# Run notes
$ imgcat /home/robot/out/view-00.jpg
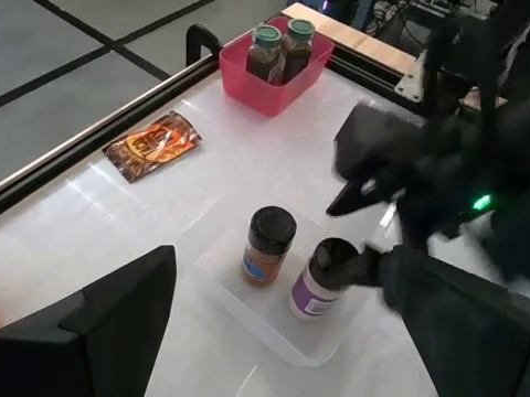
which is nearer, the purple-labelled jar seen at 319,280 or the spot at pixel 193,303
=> purple-labelled jar seen at 319,280
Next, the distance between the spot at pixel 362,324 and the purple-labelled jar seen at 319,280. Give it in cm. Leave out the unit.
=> 12.5
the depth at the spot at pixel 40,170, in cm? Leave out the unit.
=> 45.6
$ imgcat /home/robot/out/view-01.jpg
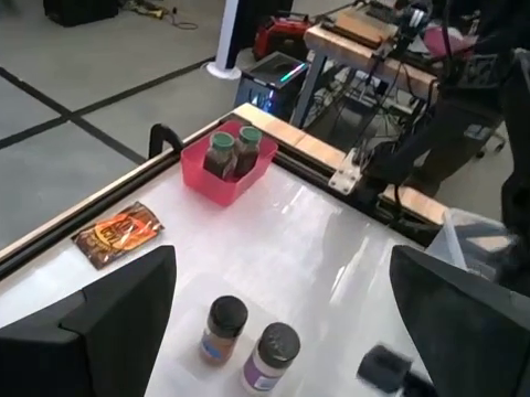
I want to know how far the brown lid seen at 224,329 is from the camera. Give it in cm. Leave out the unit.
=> 39.9
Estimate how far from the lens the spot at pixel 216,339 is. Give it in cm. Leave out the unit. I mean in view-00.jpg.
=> 37.6
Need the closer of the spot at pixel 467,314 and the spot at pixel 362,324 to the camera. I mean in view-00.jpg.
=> spot at pixel 467,314
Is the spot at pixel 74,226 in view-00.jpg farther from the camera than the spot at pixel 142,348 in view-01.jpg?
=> yes
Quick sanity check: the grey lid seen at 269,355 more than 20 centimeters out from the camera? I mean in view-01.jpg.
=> yes
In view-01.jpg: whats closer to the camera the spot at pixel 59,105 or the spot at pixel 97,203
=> spot at pixel 97,203
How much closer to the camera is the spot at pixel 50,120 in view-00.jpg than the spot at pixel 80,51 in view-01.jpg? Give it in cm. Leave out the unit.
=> 109.2
